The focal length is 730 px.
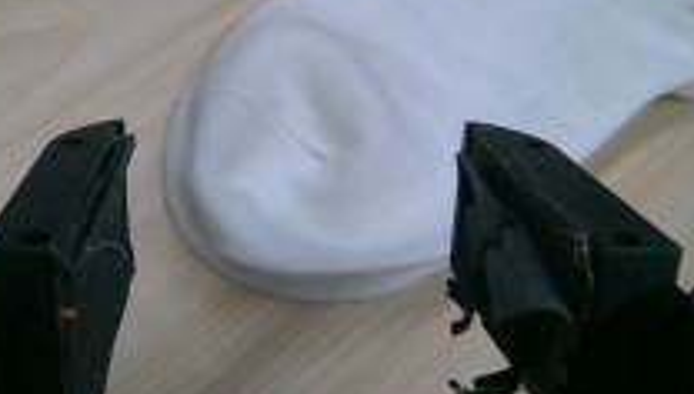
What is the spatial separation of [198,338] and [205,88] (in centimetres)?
5.8

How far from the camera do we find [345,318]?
15.9 centimetres

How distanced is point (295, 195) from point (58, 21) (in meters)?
0.08

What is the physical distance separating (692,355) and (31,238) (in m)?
0.06

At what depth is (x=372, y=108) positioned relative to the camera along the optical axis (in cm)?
16.9

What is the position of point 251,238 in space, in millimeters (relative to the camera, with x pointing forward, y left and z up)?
(149, 20, -8)

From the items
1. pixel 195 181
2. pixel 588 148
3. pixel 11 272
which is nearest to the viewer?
pixel 11 272

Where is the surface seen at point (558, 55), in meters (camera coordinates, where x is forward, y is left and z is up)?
(0.212, -0.058, 0.040)

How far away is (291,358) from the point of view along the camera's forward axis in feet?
0.50

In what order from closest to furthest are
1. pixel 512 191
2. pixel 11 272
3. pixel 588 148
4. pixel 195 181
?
pixel 11 272, pixel 512 191, pixel 195 181, pixel 588 148

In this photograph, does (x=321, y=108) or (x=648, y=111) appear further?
(x=648, y=111)

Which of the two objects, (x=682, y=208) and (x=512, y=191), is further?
(x=682, y=208)

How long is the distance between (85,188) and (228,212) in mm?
71

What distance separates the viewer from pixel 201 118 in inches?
6.34

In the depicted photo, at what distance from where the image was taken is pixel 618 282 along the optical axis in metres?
0.08

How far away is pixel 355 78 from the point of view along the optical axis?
0.561 ft

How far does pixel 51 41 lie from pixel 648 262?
0.474 ft

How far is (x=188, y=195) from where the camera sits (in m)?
0.15

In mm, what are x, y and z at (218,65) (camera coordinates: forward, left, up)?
(171, 31, 32)

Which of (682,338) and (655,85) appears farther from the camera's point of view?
(655,85)

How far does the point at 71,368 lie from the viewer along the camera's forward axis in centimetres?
7.2

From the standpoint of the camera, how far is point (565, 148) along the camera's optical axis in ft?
0.64

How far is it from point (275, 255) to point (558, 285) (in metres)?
0.08
